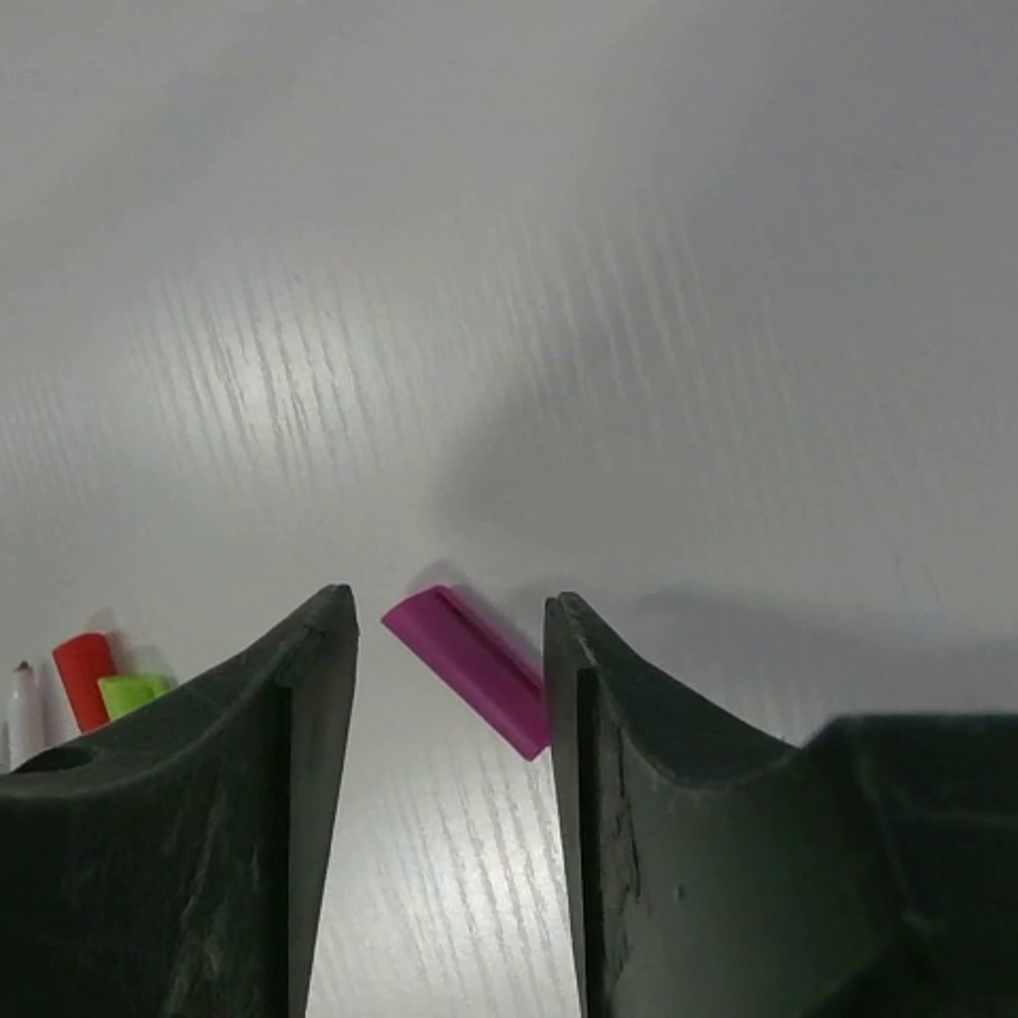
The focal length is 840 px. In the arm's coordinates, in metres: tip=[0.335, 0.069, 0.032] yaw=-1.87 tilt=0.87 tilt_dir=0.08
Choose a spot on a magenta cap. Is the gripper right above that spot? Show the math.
Magenta cap: pixel (435, 624)
Going straight down, the gripper lands at: (512, 576)
Gap right in the picture ≈ -0.013 m
Gap up in the picture ≈ -0.009 m
Picture right, in the arm's axes = (cos(yaw), sin(yaw)) = (cos(-1.87), sin(-1.87)) = (-0.295, -0.956)
Picture up, in the arm's axes = (-sin(yaw), cos(yaw)) = (0.956, -0.295)
Move = gap right * picture right + gap up * picture up = -0.013 * (-0.295, -0.956) + (-0.009) * (0.956, -0.295) = (-0.005, 0.015) m
New position = tip + move = (0.335, 0.069) + (-0.005, 0.015) = (0.330, 0.084) m
Length of the move = sqrt((-0.005)^2 + 0.015^2) = 0.016 m
Lined up (within 0.02 m)? 0.016 < 0.02, so yes
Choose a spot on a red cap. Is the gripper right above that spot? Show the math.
Red cap: pixel (81, 658)
Going straight down, the gripper lands at: (512, 576)
Gap right in the picture ≈ -0.111 m
Gap up in the picture ≈ -0.028 m
Picture right, in the arm's axes = (cos(yaw), sin(yaw)) = (cos(-1.87), sin(-1.87)) = (-0.295, -0.956)
Picture up, in the arm's axes = (-sin(yaw), cos(yaw)) = (0.956, -0.295)
Move = gap right * picture right + gap up * picture up = -0.111 * (-0.295, -0.956) + (-0.028) * (0.956, -0.295) = (0.006, 0.114) m
New position = tip + move = (0.335, 0.069) + (0.006, 0.114) = (0.341, 0.183) m
Length of the move = sqrt(0.006^2 + 0.114^2) = 0.114 m
Lined up (within 0.02 m)? 0.114 >= 0.02, so no
